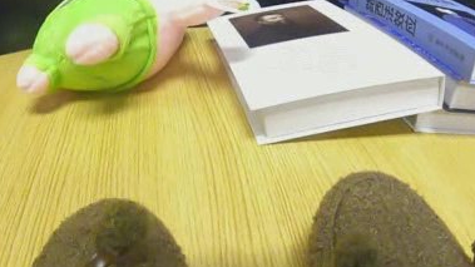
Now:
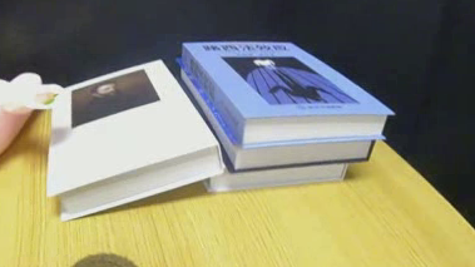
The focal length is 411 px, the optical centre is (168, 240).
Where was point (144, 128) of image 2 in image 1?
[347, 52]
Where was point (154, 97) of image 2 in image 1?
[339, 28]
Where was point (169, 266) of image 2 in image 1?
hidden
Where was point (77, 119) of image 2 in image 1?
[251, 41]
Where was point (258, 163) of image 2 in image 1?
[470, 105]
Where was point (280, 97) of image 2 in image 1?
out of view
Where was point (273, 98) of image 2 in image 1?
out of view
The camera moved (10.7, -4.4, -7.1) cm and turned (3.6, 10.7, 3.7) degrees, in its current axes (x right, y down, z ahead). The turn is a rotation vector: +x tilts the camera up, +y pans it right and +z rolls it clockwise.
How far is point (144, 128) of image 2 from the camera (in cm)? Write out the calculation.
In image 1: (347, 52)
Lens distortion: too large to triangulate
Depth by eye ≈ 39.6 cm
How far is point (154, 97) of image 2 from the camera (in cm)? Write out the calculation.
In image 1: (339, 28)
Lens distortion: too large to triangulate
Depth by eye ≈ 44.3 cm
